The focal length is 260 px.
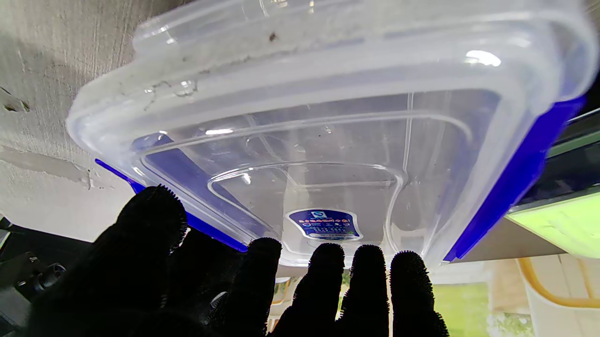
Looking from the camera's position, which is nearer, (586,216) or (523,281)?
(586,216)

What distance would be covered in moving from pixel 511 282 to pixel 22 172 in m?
0.676

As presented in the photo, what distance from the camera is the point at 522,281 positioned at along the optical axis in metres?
0.362

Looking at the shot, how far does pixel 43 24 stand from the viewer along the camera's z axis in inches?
5.23

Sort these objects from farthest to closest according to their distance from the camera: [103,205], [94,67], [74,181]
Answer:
[103,205], [74,181], [94,67]

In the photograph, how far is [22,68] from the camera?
16.2 centimetres

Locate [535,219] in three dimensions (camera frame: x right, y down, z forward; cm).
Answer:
(13.2, 2.2, 13.8)

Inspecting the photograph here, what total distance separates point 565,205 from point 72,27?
268 mm

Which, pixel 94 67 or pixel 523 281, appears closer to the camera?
pixel 94 67

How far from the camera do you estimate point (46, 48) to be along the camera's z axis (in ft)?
0.483

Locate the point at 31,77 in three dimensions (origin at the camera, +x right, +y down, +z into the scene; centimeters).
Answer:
(-17.6, -6.8, 16.9)

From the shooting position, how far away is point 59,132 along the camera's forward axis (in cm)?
22.5

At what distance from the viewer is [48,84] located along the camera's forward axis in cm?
17.3

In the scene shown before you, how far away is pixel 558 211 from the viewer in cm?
13.0

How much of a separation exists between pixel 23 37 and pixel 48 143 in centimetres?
13.9

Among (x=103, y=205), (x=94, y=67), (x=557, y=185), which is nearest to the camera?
(x=557, y=185)

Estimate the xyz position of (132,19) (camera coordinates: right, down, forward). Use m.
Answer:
(-0.079, -0.078, 0.124)

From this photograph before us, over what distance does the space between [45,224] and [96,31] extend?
0.628 m

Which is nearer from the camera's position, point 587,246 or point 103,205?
point 587,246

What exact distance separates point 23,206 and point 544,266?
2.746 ft

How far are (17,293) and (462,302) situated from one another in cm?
52.5

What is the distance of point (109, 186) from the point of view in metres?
0.324

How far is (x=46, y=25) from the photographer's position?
13.3 centimetres
